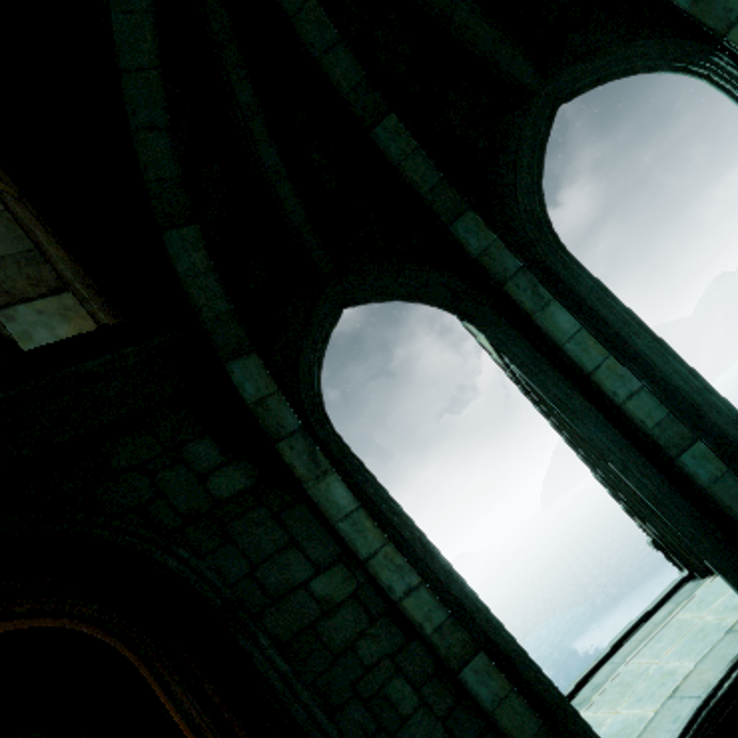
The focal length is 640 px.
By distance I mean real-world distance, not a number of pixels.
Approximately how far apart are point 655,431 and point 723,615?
2801 mm

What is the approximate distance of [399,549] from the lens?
6140 mm

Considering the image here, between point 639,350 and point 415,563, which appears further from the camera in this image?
point 639,350

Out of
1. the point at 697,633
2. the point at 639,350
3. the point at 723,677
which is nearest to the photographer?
the point at 723,677

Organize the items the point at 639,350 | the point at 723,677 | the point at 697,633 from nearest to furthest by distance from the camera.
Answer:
the point at 723,677 < the point at 639,350 < the point at 697,633

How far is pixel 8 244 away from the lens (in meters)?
5.91

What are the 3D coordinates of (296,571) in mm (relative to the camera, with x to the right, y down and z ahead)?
(-613, 1769, 5398)

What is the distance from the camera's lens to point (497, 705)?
5.17 meters

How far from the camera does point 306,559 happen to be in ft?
18.1

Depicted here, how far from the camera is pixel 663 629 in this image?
8.55 m

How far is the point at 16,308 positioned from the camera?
551 centimetres

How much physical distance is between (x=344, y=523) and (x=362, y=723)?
5.49 feet

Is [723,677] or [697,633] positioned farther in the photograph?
[697,633]

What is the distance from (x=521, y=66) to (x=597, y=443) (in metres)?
4.25

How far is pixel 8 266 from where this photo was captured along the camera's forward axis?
5.75 metres

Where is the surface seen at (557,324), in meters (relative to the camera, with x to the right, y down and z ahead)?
(2.09, -0.45, 6.99)

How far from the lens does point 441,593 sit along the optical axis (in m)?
5.97

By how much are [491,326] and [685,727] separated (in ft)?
14.9

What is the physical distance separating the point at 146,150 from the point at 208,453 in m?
2.70

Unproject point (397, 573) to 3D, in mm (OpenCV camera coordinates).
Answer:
(275, 1883, 5653)

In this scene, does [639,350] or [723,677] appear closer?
[723,677]

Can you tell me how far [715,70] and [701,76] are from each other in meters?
0.15

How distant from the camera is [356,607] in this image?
5375 millimetres
